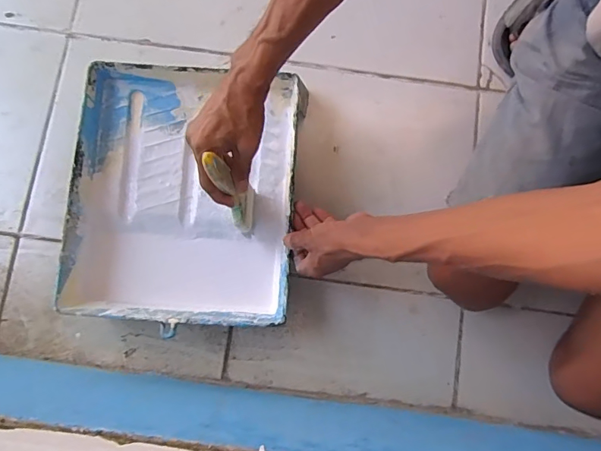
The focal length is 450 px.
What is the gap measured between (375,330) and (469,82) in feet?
1.33

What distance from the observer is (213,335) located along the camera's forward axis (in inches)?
24.42

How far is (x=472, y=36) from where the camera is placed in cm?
70.4

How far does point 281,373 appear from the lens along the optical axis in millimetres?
614

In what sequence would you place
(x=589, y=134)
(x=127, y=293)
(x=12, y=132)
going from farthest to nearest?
(x=12, y=132), (x=127, y=293), (x=589, y=134)

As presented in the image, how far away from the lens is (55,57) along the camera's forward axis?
68.7 centimetres

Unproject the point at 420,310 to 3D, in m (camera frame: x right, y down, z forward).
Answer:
(0.169, 0.121, 0.634)

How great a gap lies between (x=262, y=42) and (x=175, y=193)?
28.2 cm

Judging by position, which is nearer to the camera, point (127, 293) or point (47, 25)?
point (127, 293)

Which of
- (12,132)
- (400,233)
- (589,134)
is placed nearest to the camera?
(400,233)

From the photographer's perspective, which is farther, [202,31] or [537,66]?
[202,31]

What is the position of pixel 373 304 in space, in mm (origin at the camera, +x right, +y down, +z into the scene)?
(104, 112, 635)

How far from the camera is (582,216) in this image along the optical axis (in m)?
0.29

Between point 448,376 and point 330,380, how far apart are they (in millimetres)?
164

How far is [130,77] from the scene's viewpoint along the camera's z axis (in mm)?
632

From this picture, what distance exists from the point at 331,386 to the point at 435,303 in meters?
0.19

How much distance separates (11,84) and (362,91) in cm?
53.8

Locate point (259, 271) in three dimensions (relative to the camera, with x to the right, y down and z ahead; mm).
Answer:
(-58, 64, 621)

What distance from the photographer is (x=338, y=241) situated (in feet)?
1.55

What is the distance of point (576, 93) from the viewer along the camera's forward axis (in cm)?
44.9

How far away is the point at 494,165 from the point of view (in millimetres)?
501

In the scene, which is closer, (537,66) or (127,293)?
(537,66)

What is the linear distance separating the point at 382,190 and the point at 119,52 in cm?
45.5
